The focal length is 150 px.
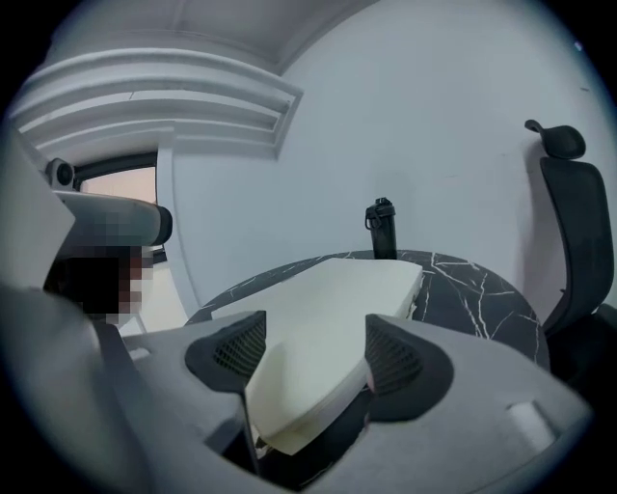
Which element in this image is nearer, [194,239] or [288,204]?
[194,239]

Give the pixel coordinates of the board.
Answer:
(328, 329)

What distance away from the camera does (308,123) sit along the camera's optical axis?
995 millimetres

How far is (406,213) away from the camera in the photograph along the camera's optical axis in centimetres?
68.9

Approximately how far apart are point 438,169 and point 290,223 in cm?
121.7

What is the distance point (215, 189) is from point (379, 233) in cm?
119.8

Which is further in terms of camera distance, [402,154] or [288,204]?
[288,204]

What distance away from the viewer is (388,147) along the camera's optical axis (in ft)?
2.165

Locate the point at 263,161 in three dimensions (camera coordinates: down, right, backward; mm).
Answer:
(-805, -465, -1282)

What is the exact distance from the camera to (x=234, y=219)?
1108mm

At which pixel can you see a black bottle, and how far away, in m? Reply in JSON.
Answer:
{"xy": [383, 231], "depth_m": 0.401}

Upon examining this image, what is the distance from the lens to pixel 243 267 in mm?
1142

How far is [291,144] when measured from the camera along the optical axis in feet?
3.848

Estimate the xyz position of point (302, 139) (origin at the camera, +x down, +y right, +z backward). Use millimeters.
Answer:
(-879, -76, -1075)

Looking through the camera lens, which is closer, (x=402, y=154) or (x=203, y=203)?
(x=402, y=154)

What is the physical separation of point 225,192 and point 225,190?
0.017 meters

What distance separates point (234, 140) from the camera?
3.546 feet

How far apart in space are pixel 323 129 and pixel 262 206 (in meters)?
0.818

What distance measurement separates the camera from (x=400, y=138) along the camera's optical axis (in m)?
0.603
